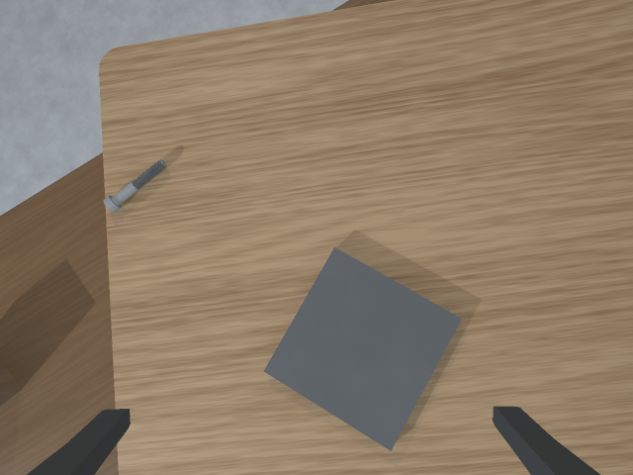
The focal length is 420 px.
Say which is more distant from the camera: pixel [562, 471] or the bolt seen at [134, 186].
The bolt seen at [134, 186]
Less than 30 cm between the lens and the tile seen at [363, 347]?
Yes
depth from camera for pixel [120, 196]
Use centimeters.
24.1 cm
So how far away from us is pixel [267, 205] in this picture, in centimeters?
24.1 cm
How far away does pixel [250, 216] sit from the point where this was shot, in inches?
9.5 in
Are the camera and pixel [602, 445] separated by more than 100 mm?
Yes
